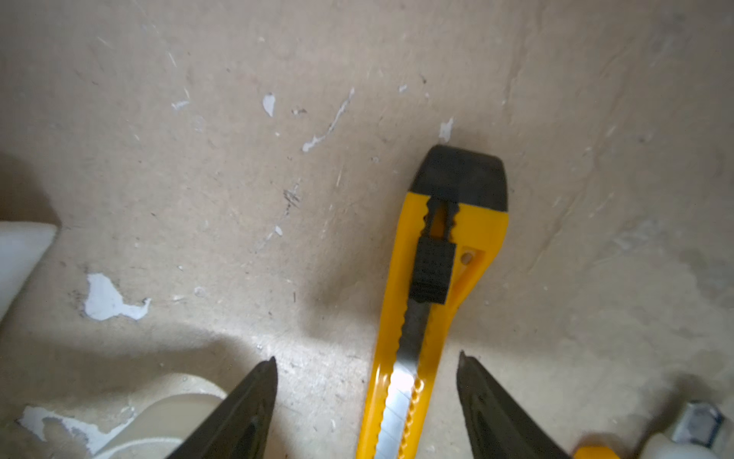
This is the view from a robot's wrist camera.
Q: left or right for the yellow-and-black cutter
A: Right.
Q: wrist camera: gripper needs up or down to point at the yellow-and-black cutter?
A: Up.
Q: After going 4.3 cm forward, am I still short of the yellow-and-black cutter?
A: Nope.
